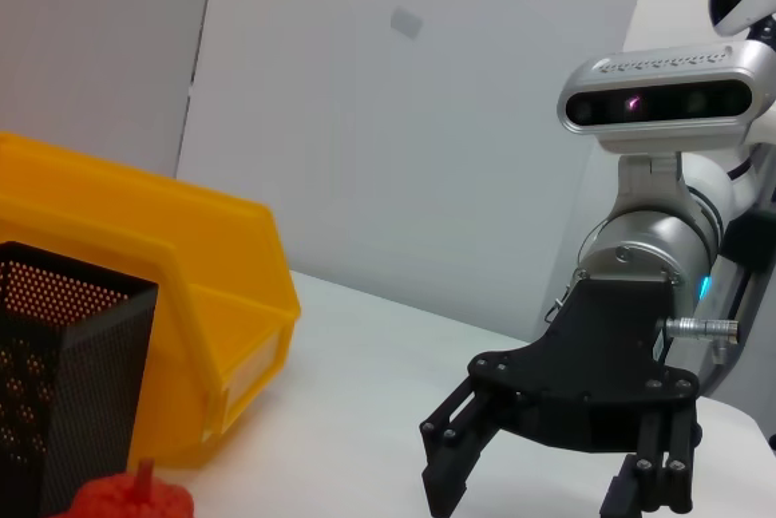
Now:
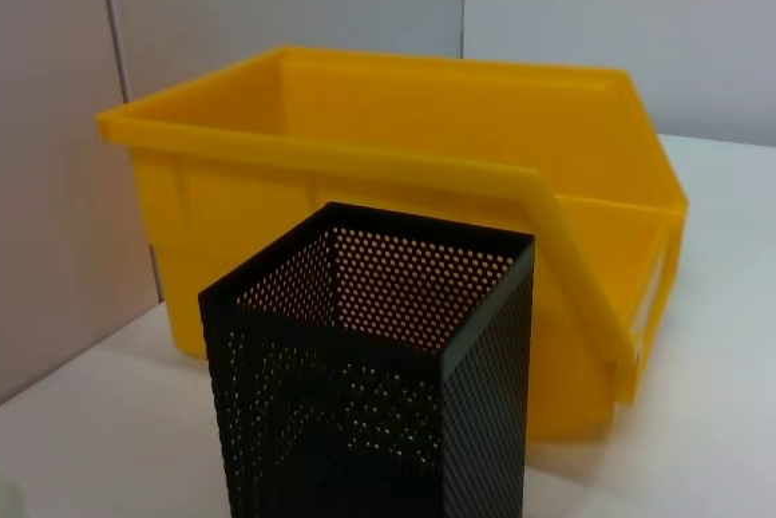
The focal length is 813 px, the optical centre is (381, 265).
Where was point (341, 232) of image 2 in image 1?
[16, 265]
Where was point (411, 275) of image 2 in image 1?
[65, 304]
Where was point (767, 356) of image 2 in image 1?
[339, 432]
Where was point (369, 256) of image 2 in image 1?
[35, 287]
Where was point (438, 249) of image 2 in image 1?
[83, 285]
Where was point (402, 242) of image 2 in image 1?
[61, 279]
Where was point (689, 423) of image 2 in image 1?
[267, 465]
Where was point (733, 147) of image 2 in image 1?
[371, 298]
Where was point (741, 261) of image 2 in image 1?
[346, 372]
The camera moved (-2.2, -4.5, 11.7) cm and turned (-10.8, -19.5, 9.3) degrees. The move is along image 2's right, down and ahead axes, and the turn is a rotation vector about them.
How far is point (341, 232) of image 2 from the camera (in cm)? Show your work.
Match in image 1: (16, 265)
Lens distortion: small
Without the rotation = (16, 265) rotated by (10.8, 19.5, -9.3) degrees = (304, 149)
Shift in y = 149 − 232 = -83 px
Pixels from centre = 149 − 265 = -116 px
Depth = (focal length × move down − pixels from centre × move ahead) ÷ shift = (813 × (-4.5) − (-116) × 11.7) ÷ (-83) = (-3658.5 − (-1357.2)) ÷ (-83) = -2301.3 ÷ (-83) = 27.7 cm
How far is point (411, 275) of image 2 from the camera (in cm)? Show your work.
Match in image 1: (65, 304)
Lens distortion: small
Without the rotation = (65, 304) rotated by (10.8, 19.5, -9.3) degrees = (353, 178)
Shift in y = 178 − 275 = -97 px
Pixels from centre = 178 − 265 = -87 px
Depth = (focal length × move down − pixels from centre × move ahead) ÷ shift = (813 × (-4.5) − (-87) × 11.7) ÷ (-97) = (-3658.5 − (-1017.9)) ÷ (-97) = -2640.6 ÷ (-97) = 27.2 cm
